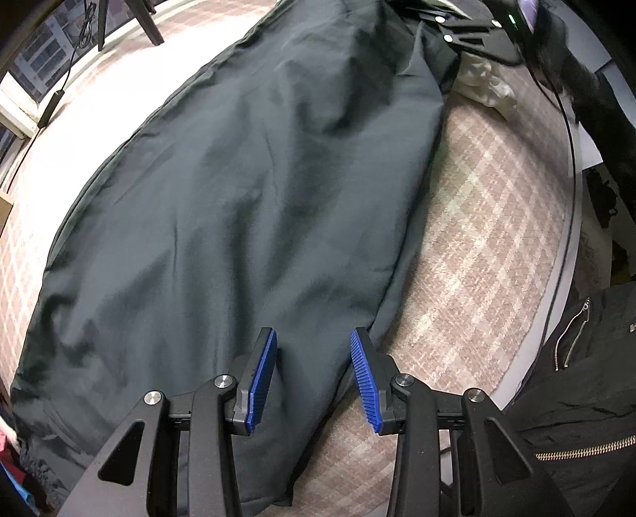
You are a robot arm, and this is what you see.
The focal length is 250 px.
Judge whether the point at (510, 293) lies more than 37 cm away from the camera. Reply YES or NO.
NO
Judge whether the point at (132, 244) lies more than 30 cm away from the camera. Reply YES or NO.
NO
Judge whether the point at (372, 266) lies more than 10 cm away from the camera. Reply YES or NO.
YES
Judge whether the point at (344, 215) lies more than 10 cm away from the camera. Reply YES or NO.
YES
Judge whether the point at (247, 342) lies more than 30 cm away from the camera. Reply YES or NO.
NO
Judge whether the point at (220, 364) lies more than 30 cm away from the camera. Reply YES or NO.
NO
